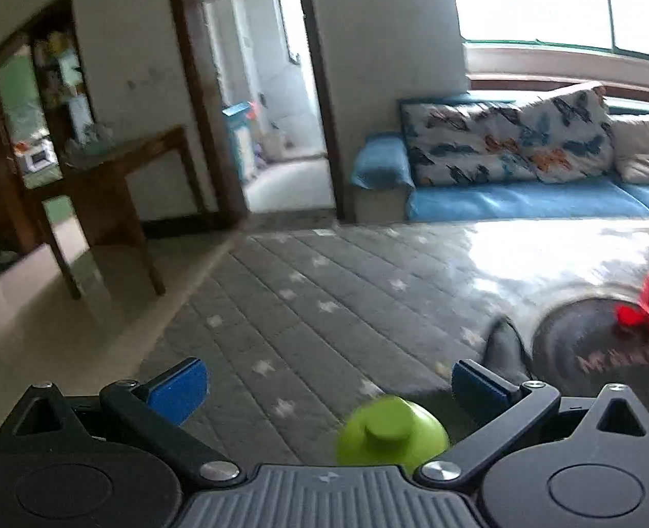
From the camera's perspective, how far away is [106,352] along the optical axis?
161.2 centimetres

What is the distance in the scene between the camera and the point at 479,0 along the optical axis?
2136mm

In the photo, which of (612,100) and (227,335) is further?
(612,100)

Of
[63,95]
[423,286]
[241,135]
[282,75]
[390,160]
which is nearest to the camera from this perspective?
[423,286]

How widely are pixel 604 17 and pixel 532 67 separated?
2.891ft

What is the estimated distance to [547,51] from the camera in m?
2.065

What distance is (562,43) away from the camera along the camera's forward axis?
82.64 inches

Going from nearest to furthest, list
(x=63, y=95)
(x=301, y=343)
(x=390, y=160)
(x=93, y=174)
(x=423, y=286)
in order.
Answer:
(x=301, y=343)
(x=423, y=286)
(x=390, y=160)
(x=93, y=174)
(x=63, y=95)

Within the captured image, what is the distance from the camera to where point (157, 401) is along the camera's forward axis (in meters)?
0.098

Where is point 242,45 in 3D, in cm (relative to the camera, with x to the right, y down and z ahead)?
(-94.5, -249.8, 379.6)

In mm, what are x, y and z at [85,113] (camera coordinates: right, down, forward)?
(-1911, -1204, 2440)

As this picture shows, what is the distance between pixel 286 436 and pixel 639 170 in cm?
206.2

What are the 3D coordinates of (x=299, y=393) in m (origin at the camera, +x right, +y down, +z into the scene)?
(-0.026, 0.129, 0.367)

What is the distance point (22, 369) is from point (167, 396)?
2227 millimetres

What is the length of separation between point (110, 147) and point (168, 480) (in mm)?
2550

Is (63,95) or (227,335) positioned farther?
(63,95)

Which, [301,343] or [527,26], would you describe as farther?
[527,26]

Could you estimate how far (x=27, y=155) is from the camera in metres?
3.294

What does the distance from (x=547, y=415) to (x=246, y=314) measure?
0.456 meters

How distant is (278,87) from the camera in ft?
13.636

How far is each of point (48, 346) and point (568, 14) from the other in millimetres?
4114

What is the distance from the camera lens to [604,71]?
198.2 centimetres

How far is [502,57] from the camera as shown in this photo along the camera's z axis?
2190 millimetres
